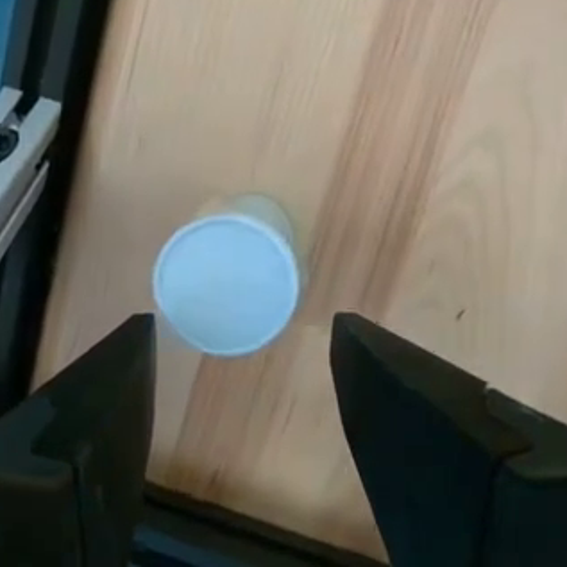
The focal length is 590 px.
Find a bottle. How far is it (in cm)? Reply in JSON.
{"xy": [226, 281], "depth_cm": 10.4}
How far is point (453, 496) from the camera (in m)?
0.072
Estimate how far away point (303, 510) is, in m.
0.177
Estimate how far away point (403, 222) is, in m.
0.157
